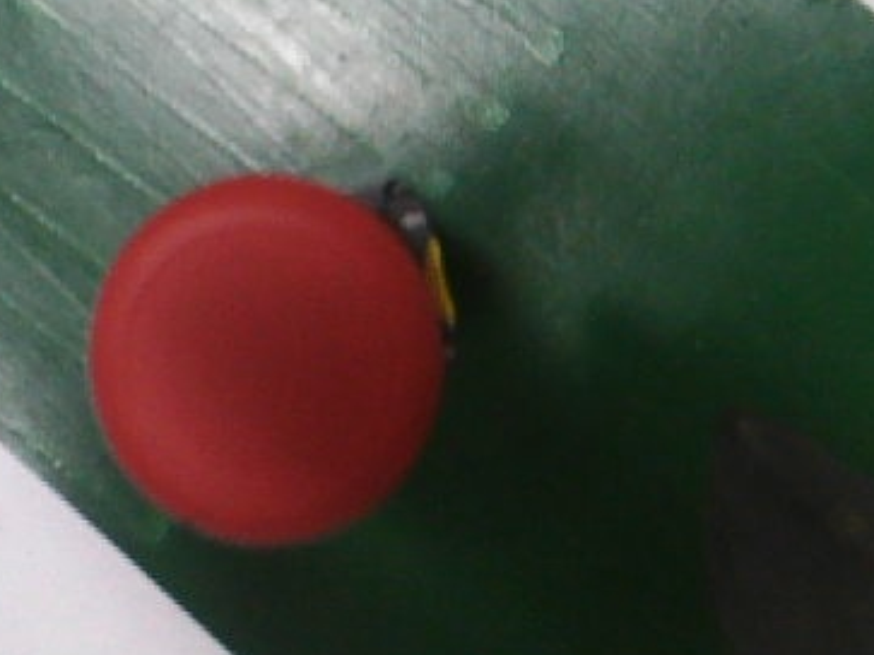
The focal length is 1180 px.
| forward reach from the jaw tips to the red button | 11 mm |
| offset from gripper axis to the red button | left 6 mm / up 15 mm |
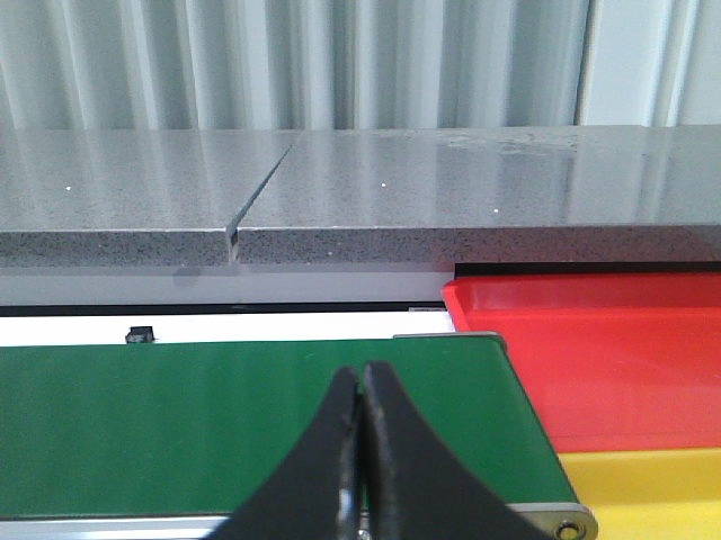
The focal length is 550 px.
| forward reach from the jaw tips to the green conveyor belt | 150 mm |
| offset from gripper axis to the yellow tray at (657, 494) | right 172 mm / down 172 mm |
